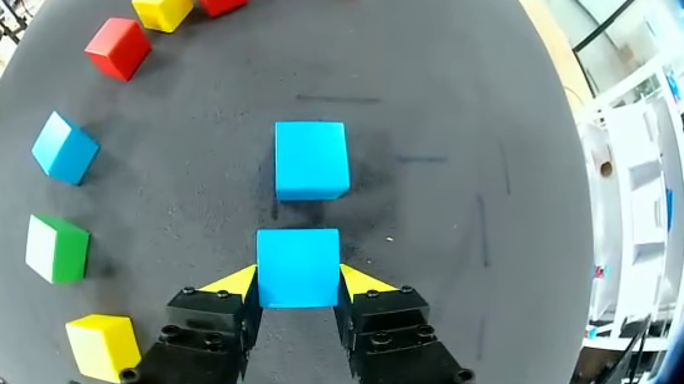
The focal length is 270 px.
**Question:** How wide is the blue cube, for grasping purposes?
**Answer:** To grasp the blue cube, the gripper must open about 3.0 centimetres.

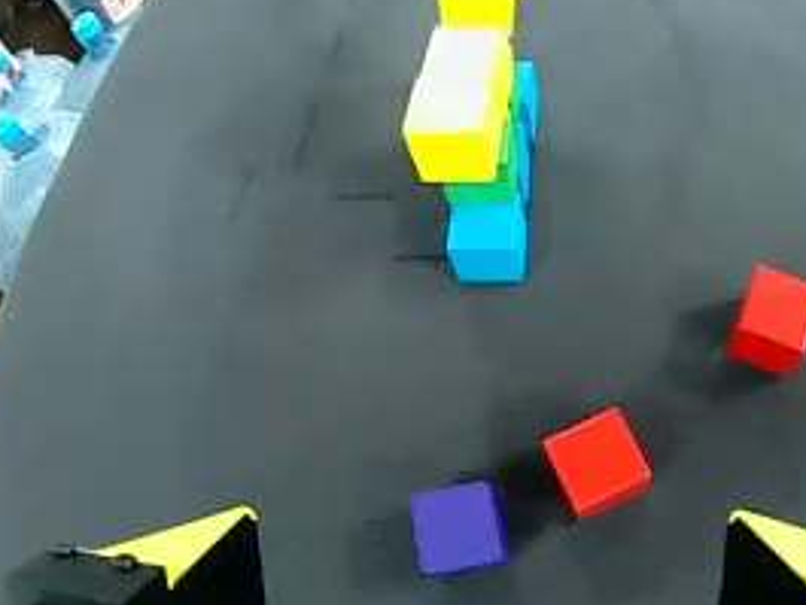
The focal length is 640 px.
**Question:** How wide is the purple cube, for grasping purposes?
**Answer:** To grasp the purple cube, the gripper must open about 3.3 centimetres.

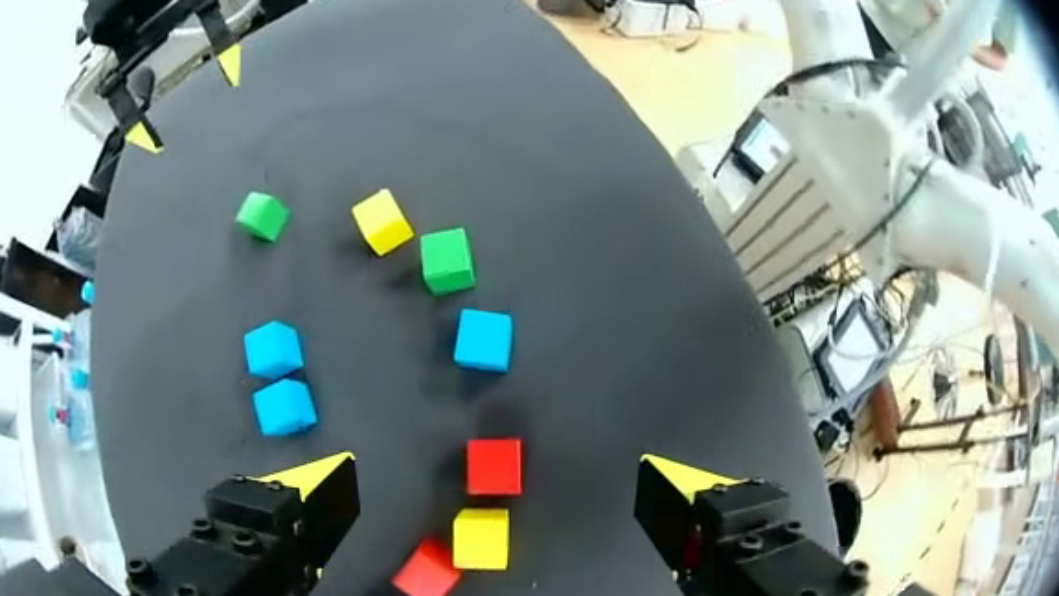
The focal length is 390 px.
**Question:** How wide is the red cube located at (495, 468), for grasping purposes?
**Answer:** To grasp the red cube located at (495, 468), the gripper must open about 3.1 centimetres.

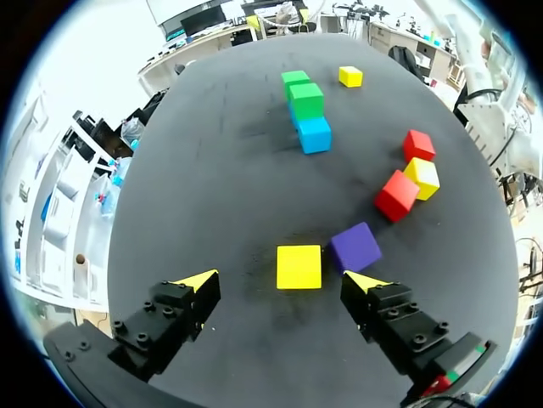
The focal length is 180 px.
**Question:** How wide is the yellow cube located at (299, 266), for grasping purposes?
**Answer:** To grasp the yellow cube located at (299, 266), the gripper must open about 3.1 centimetres.

